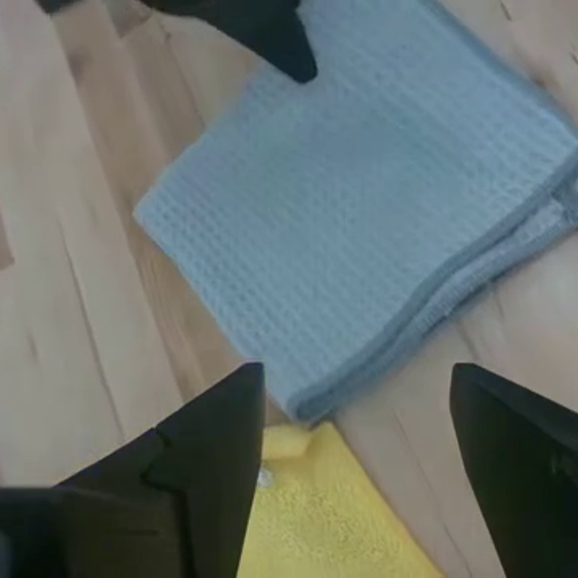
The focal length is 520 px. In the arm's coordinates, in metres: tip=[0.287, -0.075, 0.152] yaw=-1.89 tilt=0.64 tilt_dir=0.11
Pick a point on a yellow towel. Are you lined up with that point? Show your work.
Yellow towel: at (326, 530)
Where the gripper would land if it went straight down: (425, 397)
Gap right in the image ≈ -0.052 m
Gap up in the image ≈ -0.067 m
Image right, in the arm's axes = (cos(yaw), sin(yaw)) = (cos(-1.89), sin(-1.89)) = (-0.314, -0.949)
Image up, in the arm's axes = (-sin(yaw), cos(yaw)) = (0.949, -0.314)
Move = gap right * image right + gap up * image up = -0.052 * (-0.314, -0.949) + (-0.067) * (0.949, -0.314) = (-0.047, 0.070) m
Goal = tip + move = (0.287, -0.075) + (-0.047, 0.070) = (0.240, -0.005) m
Distance to move = sqrt((-0.047)^2 + 0.070^2) = 0.084 m
Lined up (within 0.02 m)? 0.084 >= 0.02, so no
